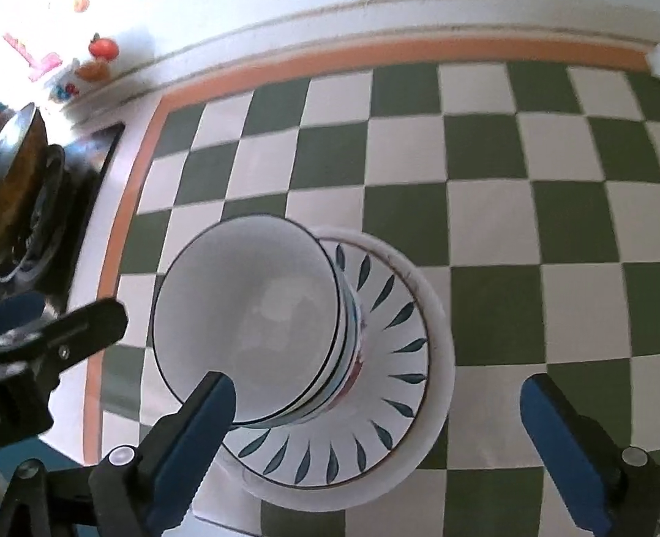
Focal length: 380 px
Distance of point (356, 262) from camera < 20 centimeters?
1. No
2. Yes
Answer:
1
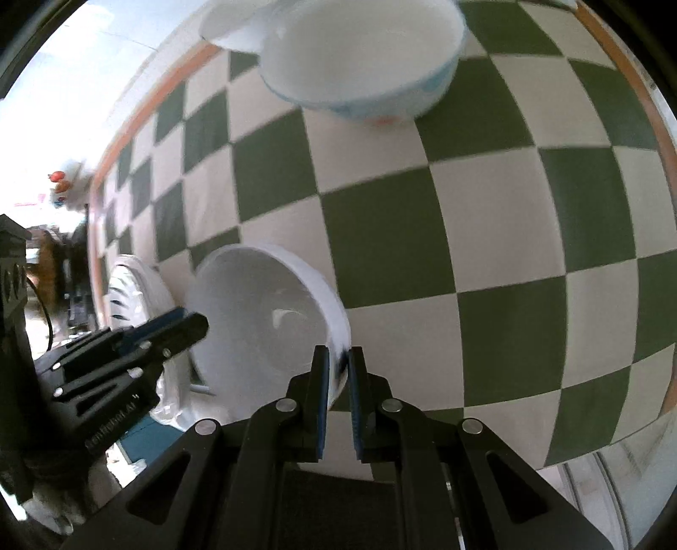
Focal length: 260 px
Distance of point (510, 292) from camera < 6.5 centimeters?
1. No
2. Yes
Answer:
1
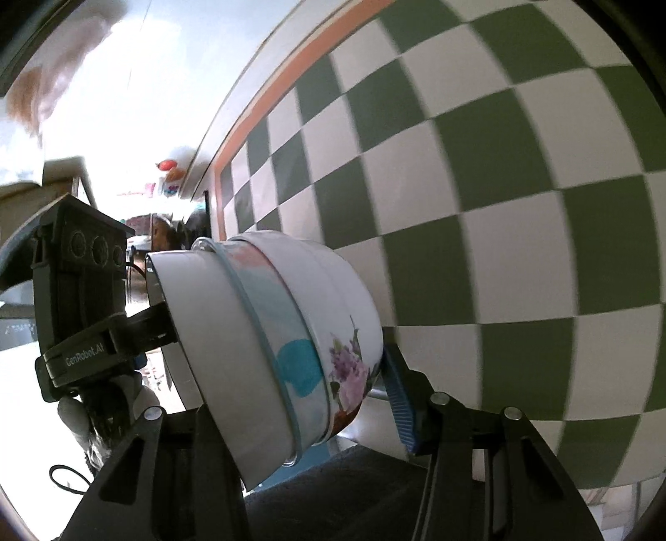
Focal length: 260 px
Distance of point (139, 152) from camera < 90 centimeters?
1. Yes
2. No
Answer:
1
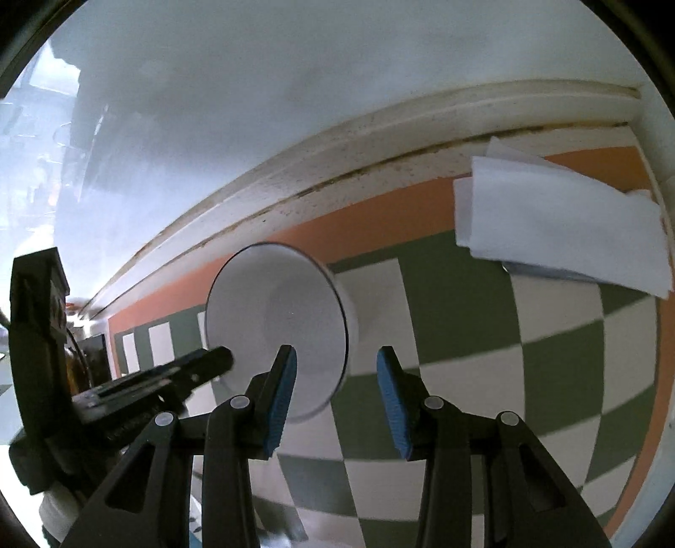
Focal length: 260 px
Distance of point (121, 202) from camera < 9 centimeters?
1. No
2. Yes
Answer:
1
